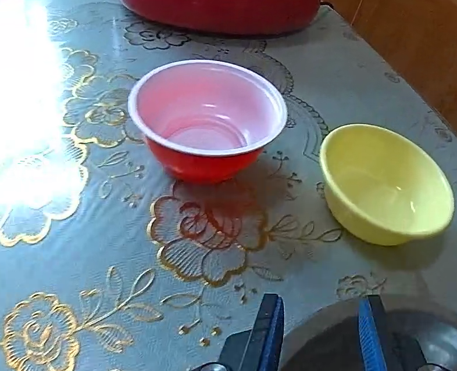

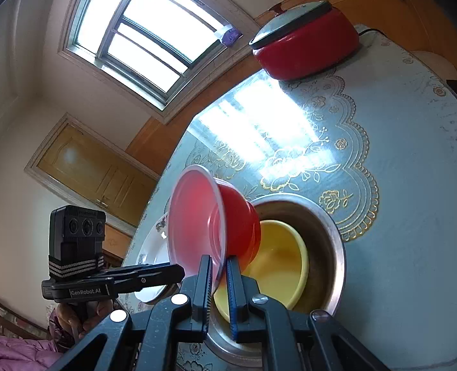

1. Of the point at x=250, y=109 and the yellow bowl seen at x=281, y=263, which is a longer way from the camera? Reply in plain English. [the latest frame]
I'd go with the point at x=250, y=109.
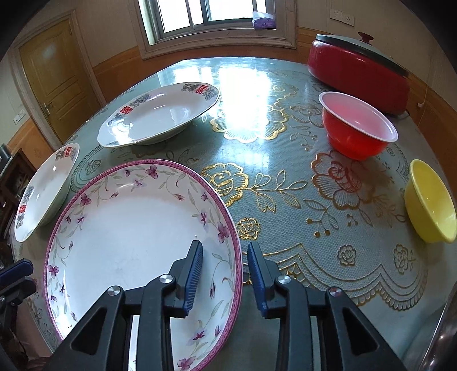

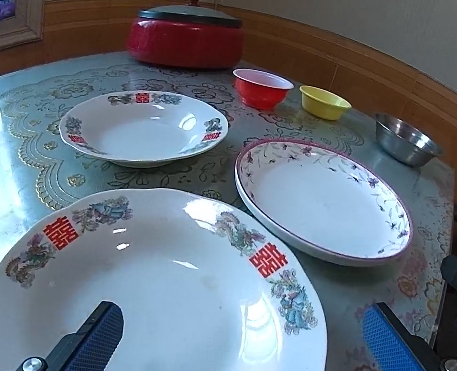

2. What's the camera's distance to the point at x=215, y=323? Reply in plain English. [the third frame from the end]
Estimated at 17.8 cm.
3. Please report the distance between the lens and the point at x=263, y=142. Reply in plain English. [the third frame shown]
21.3 cm or so.
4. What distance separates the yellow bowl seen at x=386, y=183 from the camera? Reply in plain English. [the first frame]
About 30.3 cm.
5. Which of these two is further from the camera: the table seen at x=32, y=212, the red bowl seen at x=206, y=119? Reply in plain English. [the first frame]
The red bowl, by depth.
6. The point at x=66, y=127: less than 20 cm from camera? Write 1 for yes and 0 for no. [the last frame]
0
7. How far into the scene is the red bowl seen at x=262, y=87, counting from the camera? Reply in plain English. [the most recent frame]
Roughly 50.0 cm.
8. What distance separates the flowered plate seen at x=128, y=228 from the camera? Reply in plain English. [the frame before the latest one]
Somewhere near 15.4 cm.
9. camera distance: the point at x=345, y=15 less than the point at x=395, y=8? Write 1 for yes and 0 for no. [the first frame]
0
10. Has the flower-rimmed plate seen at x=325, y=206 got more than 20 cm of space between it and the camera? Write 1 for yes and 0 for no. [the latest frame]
1
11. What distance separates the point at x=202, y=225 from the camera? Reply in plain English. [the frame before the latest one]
That's 14.1 cm.
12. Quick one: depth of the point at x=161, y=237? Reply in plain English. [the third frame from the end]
I'd say 41.0 cm.
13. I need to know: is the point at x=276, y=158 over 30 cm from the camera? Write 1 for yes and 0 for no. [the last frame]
1
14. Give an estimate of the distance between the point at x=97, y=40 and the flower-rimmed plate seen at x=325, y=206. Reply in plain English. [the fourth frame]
Roughly 144.0 cm in a straight line.
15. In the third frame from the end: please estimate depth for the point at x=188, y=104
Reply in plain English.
Estimated at 171.8 cm.
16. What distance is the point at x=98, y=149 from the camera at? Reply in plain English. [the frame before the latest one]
It's about 26.2 cm away.
